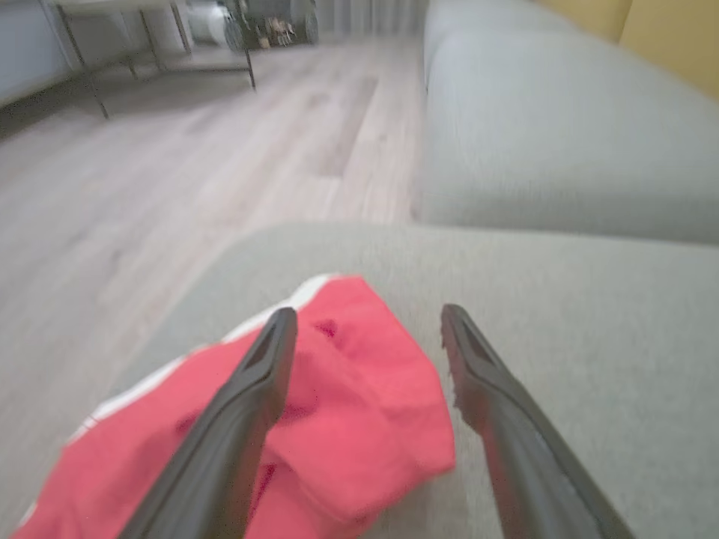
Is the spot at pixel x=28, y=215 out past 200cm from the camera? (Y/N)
N.
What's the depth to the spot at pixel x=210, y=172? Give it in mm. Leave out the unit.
1267
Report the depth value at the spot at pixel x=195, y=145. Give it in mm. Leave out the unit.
1443
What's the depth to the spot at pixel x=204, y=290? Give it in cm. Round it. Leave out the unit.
30
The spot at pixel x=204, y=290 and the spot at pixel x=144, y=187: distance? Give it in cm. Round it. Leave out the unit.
111
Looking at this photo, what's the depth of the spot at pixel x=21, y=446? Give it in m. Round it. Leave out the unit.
0.57
